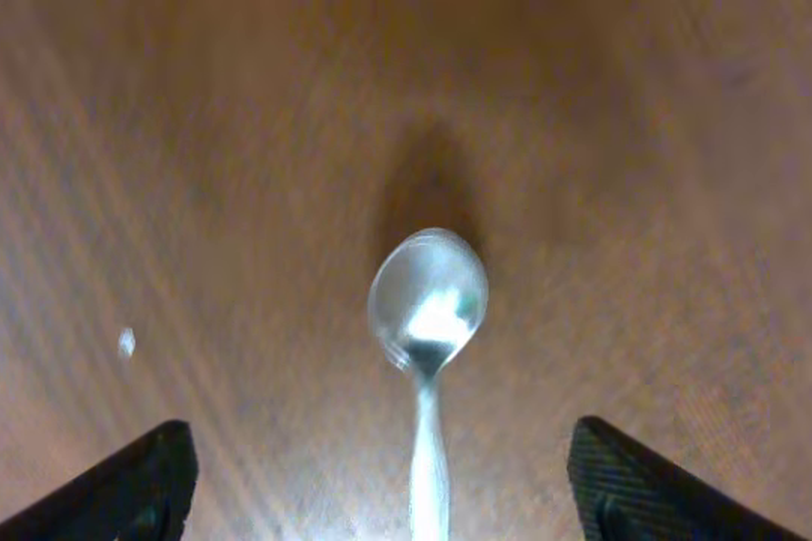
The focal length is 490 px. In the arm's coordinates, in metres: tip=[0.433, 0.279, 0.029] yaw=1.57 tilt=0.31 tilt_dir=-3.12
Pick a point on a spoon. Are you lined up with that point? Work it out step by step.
Spoon: at (430, 286)
Spot straight below the gripper: (384, 374)
Error right in the image ≈ 0.011 m
Error up in the image ≈ 0.025 m
Image right, in the arm's axes = (cos(yaw), sin(yaw)) = (cos(1.57), sin(1.57)) = (0.001, 1.000)
Image up, in the arm's axes = (-sin(yaw), cos(yaw)) = (-1.000, 0.001)
Move = error right × image right + error up × image up = 0.011 × (0.001, 1.000) + 0.025 × (-1.000, 0.001) = (-0.025, 0.011) m
Target = tip + move = (0.433, 0.279) + (-0.025, 0.011) = (0.408, 0.290) m
Length of the move = √((-0.025)² + 0.011²) = 0.027 m
Lined up (within 0.02 m)? 0.027 ≥ 0.02, so no
